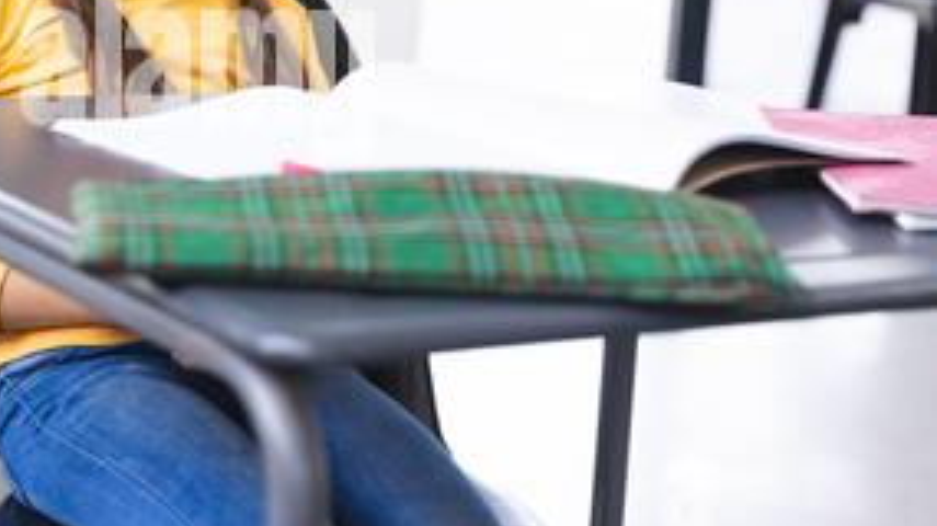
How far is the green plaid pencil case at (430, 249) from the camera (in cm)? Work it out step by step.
Edge pixels: (71, 217), (776, 249)
True size ≈ 33.6 cm
Size in pixels = √((776 − 71)² + (249 − 217)²) = 706 px
Focal length ≈ 3670 px
Depth = focal length × true size / size in pixels = 3670 × 33.6 / 706 = 174.7 cm
